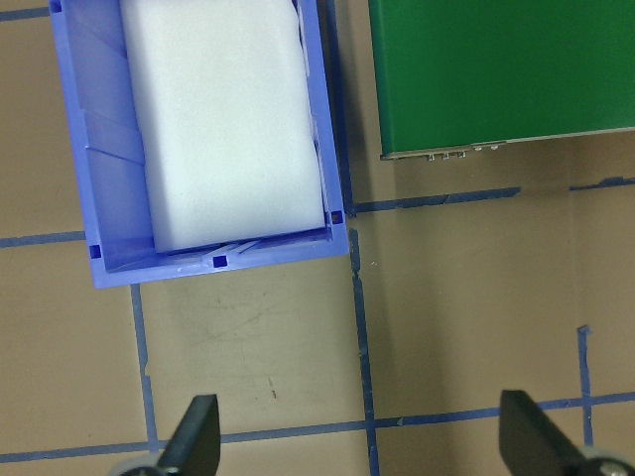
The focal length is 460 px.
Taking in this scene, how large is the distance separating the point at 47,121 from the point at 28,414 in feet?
1.058

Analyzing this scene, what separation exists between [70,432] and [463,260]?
472mm

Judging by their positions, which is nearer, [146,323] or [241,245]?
[241,245]

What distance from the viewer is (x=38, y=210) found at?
1.625ft

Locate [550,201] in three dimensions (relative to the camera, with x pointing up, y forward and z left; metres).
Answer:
(0.039, 0.488, -0.243)

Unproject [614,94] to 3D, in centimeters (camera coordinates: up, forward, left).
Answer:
(13.0, 41.4, -26.5)

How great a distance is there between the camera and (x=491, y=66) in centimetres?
41.5

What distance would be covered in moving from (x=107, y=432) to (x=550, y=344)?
49.5cm

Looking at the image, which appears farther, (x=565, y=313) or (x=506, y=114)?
(x=565, y=313)

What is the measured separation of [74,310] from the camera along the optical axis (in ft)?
1.642

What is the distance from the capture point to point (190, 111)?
45.6 centimetres

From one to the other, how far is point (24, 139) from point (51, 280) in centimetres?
15.4

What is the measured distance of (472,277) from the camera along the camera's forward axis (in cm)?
49.4

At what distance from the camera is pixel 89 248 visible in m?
0.355

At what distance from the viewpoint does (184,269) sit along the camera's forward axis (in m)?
0.359

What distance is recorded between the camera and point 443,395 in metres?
0.501

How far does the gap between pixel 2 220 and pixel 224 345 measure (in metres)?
0.277

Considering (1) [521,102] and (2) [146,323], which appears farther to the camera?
(2) [146,323]

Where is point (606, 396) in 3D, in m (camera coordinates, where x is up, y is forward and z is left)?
(-0.172, 0.499, -0.311)

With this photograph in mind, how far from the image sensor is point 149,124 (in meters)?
0.456

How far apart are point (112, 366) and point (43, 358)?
0.254 ft
